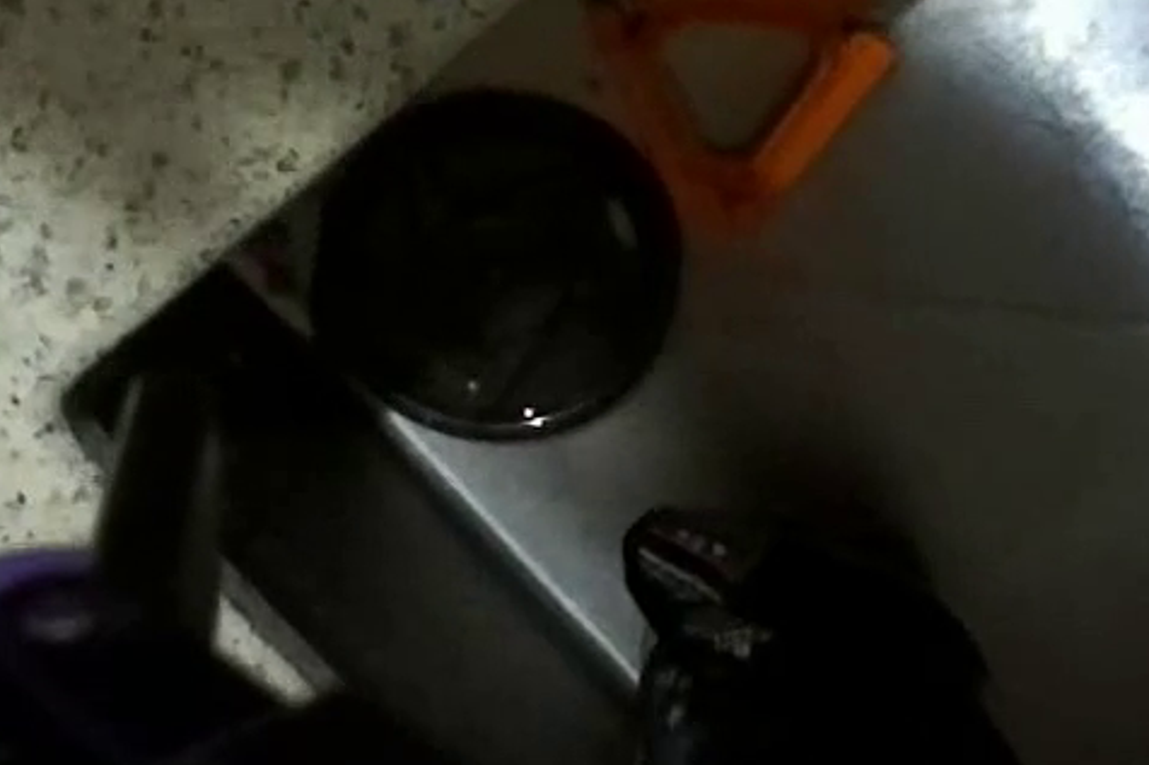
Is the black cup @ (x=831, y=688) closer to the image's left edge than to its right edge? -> no
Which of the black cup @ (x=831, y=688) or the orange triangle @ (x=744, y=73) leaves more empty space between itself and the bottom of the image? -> the orange triangle
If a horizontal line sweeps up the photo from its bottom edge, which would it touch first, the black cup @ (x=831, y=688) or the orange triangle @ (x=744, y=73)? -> the black cup
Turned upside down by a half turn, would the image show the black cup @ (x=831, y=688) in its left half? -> yes
